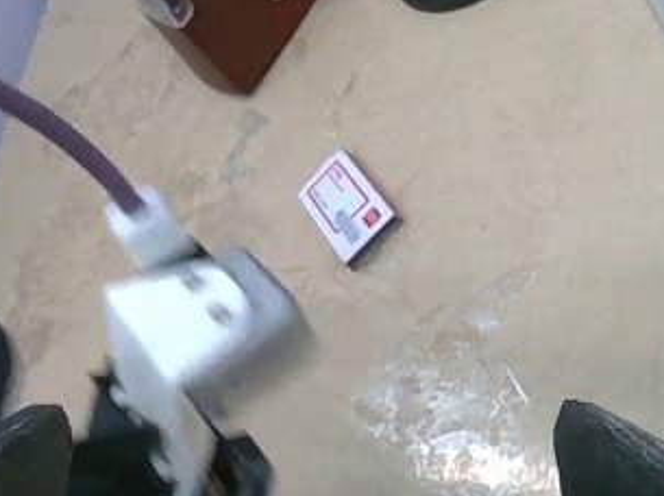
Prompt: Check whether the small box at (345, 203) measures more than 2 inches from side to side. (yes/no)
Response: No

